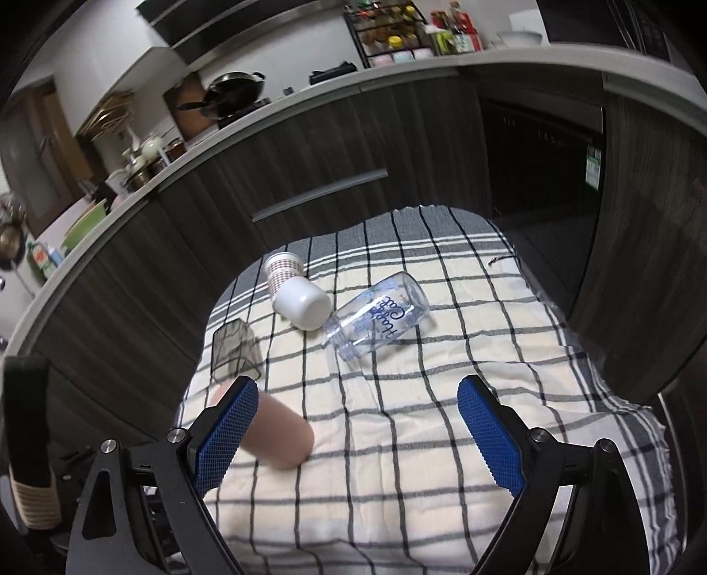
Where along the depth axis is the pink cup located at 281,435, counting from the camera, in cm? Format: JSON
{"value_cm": 23.7}
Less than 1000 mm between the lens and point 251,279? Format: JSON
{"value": true}
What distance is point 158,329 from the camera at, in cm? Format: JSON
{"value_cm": 87.3}
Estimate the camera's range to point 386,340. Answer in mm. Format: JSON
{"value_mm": 320}
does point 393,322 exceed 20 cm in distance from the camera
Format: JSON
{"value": true}
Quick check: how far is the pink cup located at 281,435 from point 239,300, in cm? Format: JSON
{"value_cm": 37.1}
